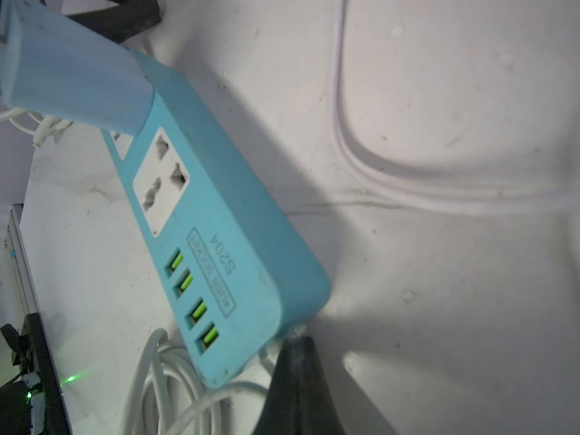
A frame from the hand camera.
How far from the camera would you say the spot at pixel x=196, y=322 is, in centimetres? Approx. 9.5 cm
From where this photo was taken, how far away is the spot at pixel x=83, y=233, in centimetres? Approx. 23.4 cm
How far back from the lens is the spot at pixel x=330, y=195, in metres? Approx. 0.093 m
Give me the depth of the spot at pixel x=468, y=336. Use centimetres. Approx. 7.0 cm
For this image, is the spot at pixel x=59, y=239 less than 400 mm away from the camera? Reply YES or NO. YES
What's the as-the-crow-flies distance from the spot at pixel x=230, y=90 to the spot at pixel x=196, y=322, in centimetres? Approx. 10.3 cm
